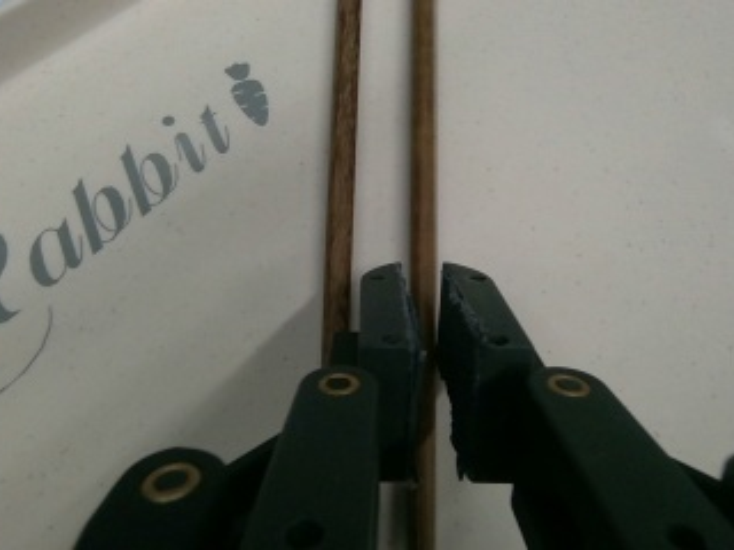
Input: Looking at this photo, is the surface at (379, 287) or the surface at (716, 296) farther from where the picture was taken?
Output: surface at (716, 296)
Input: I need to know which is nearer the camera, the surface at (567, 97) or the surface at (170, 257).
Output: surface at (170, 257)
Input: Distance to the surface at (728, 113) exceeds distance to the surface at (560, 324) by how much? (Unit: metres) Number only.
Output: 0.028
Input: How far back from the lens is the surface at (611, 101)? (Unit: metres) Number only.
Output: 0.147
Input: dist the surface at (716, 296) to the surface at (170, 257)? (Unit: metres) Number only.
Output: 0.140
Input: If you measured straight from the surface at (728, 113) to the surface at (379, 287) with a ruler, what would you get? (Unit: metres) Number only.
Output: 0.135
